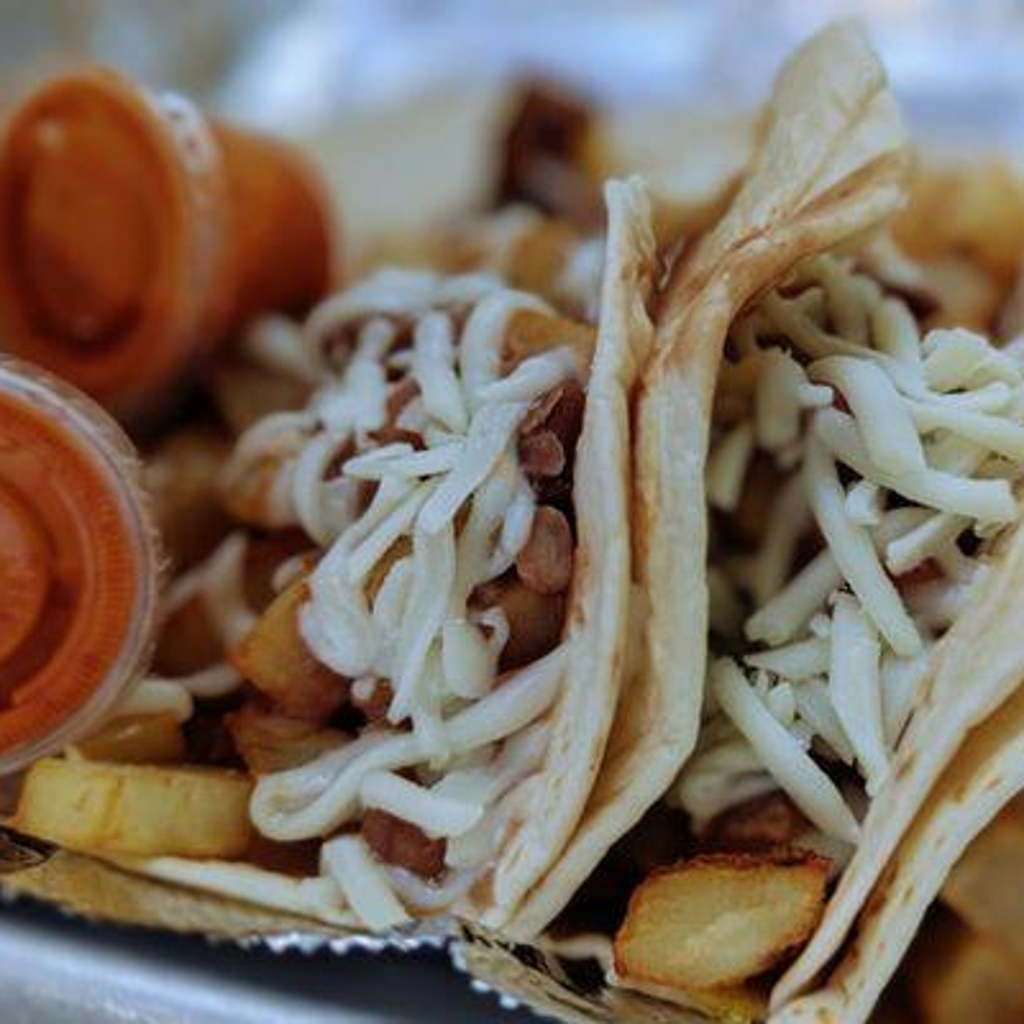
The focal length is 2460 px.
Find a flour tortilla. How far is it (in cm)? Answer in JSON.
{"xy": [695, 318], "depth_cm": 29.6}
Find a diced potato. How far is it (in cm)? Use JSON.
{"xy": [136, 810], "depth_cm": 30.7}
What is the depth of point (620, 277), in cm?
30.1
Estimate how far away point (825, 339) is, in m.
0.324
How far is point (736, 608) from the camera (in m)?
0.329
